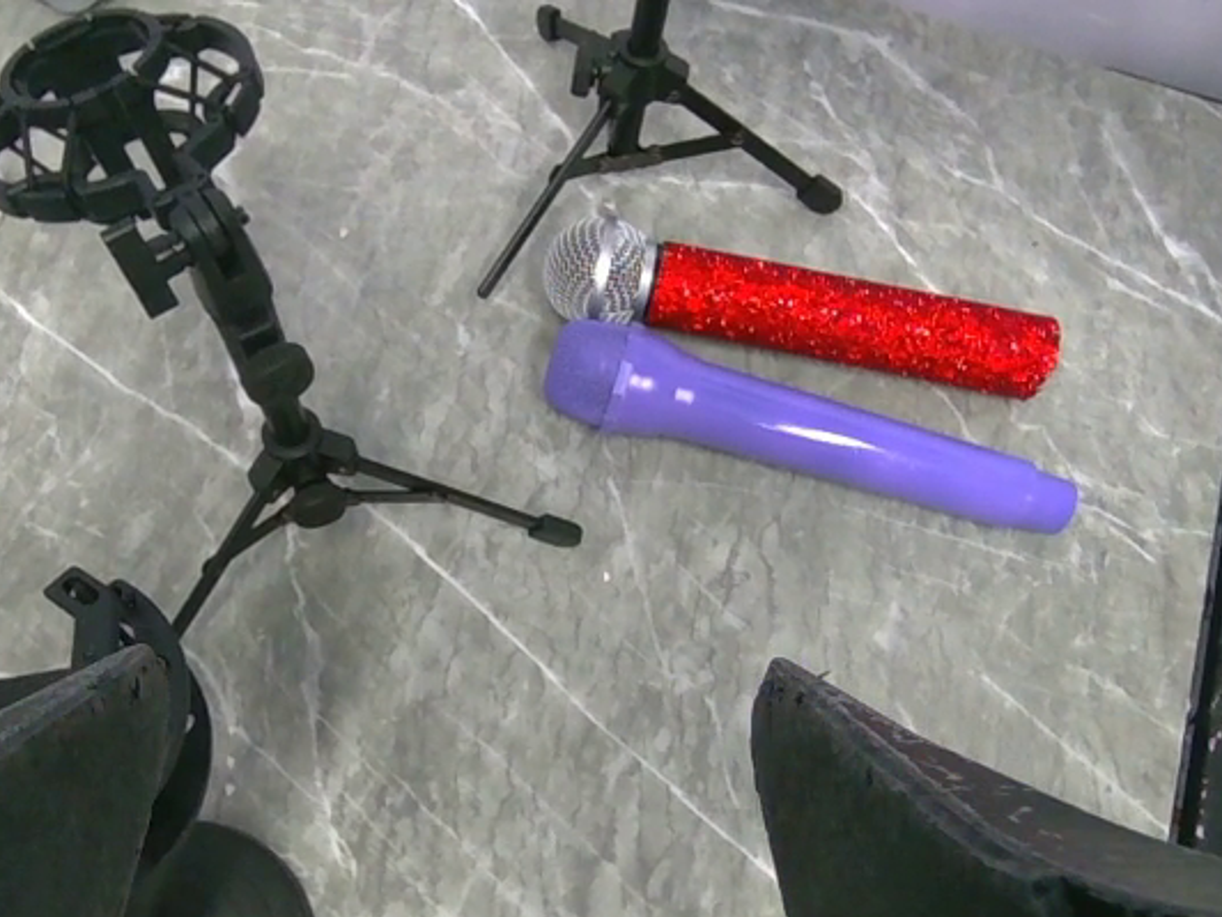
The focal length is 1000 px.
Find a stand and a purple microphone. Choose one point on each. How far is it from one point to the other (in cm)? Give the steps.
Stand: pixel (628, 67), depth ≈ 45.6 cm
Purple microphone: pixel (628, 384), depth ≈ 42.0 cm
Difference across the image ≈ 15.3 cm
Depth difference = 45.6 - 42.0 = 3.6 cm
Total distance = sqrt(difference across the image^2 + depth difference^2) = sqrt(15.3^2 + 3.6^2) = 15.7 cm
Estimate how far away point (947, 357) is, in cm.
44.5
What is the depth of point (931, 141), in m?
0.525
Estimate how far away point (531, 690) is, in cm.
41.5
